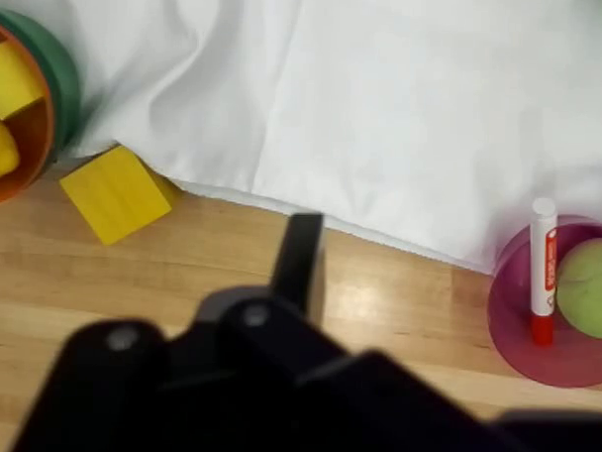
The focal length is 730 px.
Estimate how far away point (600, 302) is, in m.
0.463
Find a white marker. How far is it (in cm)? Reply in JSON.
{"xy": [543, 267], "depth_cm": 46.5}
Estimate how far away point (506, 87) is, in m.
0.479
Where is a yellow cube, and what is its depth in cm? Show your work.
Location: (117, 195)
Edge pixels: (98, 156), (144, 227)
Span in the image = √((144 − 98)² + (227 − 156)²) = 85 px
Real span ≈ 5.3 cm
Distance from the camera = focal length × real span / span in the image = 730 × 5.3 / 85 = 45.5 cm
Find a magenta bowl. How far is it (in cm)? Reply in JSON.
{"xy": [552, 368], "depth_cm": 49.7}
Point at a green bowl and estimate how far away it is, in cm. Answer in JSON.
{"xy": [62, 82], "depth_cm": 42.7}
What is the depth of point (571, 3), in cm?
46.4
